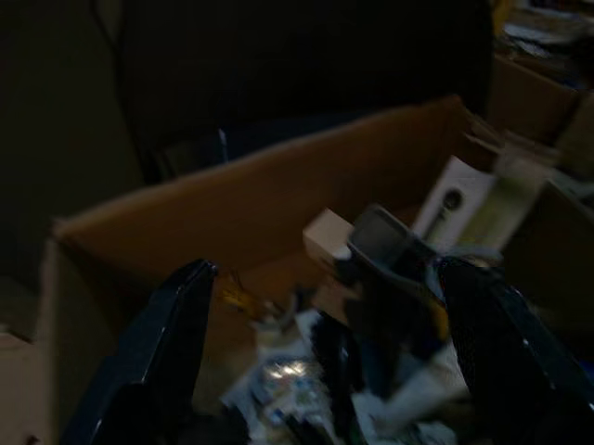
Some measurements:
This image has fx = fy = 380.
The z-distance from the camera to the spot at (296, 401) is 15 inches.
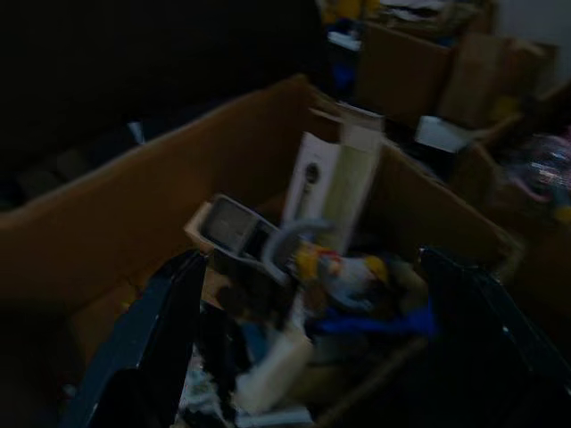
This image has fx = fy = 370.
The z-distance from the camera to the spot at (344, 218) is 16 inches.
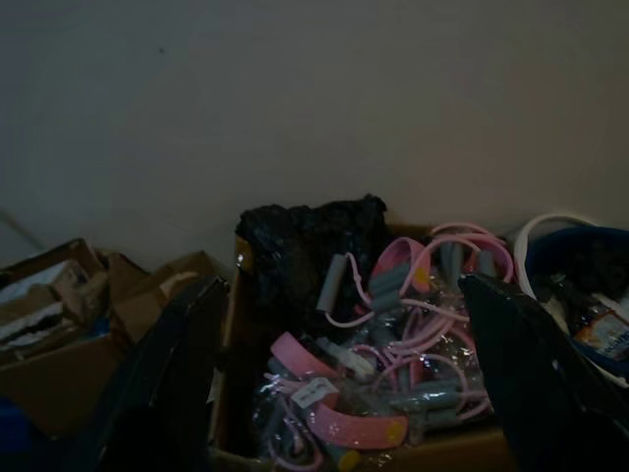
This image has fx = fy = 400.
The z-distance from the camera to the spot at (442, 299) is 26 inches.
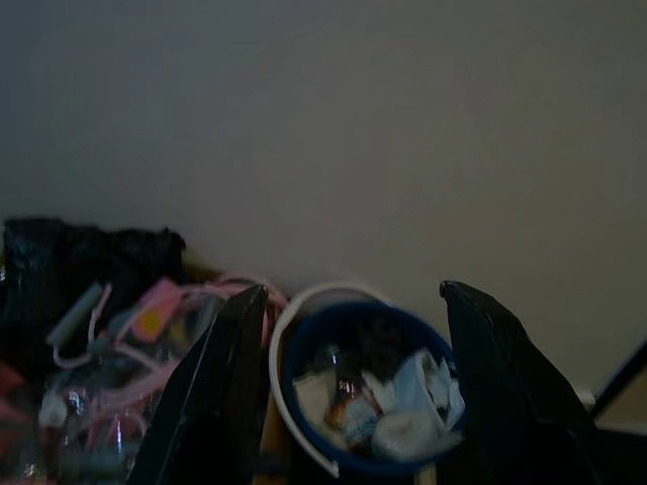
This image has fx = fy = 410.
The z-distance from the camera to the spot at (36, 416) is 23 inches.
